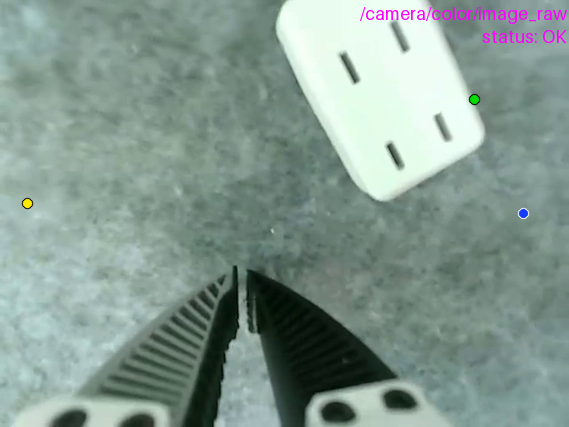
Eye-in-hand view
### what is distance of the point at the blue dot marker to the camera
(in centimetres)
11.6

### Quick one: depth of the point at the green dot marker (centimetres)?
10.6

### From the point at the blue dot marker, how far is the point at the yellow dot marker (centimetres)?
14.2

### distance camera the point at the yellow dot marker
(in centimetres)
11.5

